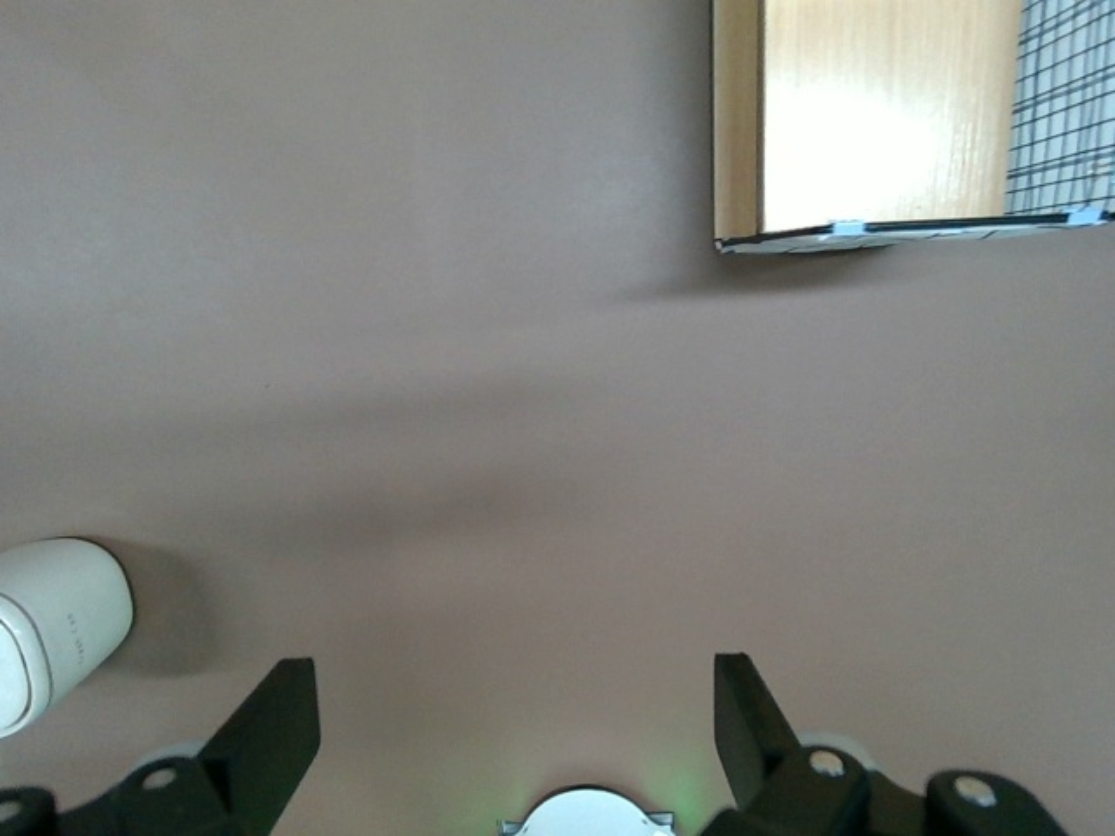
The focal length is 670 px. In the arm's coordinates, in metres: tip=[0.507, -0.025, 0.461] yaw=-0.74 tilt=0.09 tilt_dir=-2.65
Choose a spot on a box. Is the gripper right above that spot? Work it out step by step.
Box: pixel (871, 122)
Where the gripper would land: (571, 369)
Error right in the image ≈ 0.195 m
Error up in the image ≈ 0.173 m
Image right, in the arm's axes = (cos(yaw), sin(yaw)) = (cos(-0.74), sin(-0.74)) = (0.738, -0.674)
Image up, in the arm's axes = (-sin(yaw), cos(yaw)) = (0.674, 0.738)
Move = error right × image right + error up × image up = 0.195 × (0.738, -0.674) + 0.173 × (0.674, 0.738) = (0.261, -0.004) m
Target = tip + move = (0.507, -0.025) + (0.261, -0.004) = (0.768, -0.029) m
Distance to move = √(0.261² + (-0.004)²) = 0.261 m
Lined up (within 0.02 m)? 0.261 ≥ 0.02, so no
